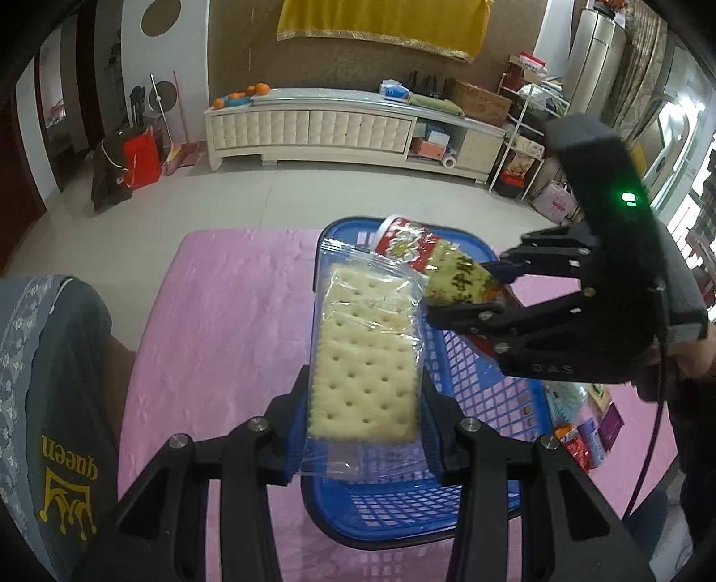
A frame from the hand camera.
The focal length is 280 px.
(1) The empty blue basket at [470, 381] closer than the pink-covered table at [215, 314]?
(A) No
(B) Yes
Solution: (B) Yes
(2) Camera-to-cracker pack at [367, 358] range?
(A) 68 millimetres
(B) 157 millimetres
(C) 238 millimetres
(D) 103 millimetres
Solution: (D) 103 millimetres
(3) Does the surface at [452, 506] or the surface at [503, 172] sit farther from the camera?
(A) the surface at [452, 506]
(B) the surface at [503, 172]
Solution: (B) the surface at [503, 172]
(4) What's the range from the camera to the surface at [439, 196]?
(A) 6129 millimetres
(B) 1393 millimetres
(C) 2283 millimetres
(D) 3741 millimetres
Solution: (B) 1393 millimetres
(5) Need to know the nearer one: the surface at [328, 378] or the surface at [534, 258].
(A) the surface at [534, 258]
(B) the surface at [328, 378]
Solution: (B) the surface at [328, 378]
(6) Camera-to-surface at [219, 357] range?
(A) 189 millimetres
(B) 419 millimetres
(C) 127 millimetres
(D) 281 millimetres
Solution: (D) 281 millimetres
